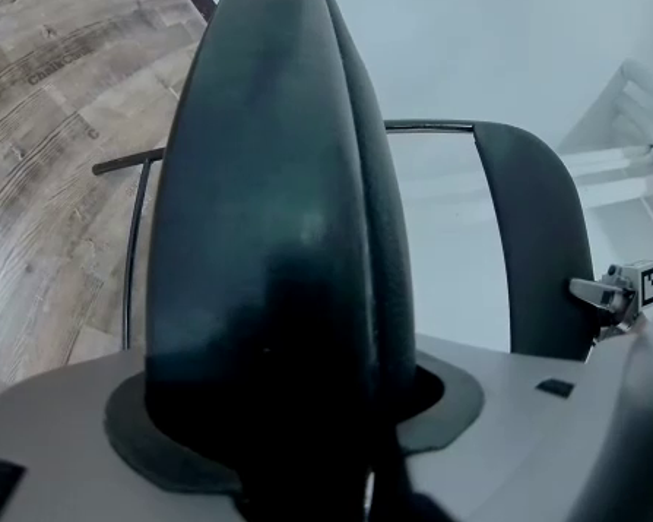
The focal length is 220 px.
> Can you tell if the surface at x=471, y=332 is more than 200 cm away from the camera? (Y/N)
N
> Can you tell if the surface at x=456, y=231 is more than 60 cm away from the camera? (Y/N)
Y
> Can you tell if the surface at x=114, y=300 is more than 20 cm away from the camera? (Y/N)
Y
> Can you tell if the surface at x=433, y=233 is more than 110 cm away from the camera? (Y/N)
N
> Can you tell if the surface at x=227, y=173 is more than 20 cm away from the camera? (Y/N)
N
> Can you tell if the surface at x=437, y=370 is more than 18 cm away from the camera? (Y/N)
N
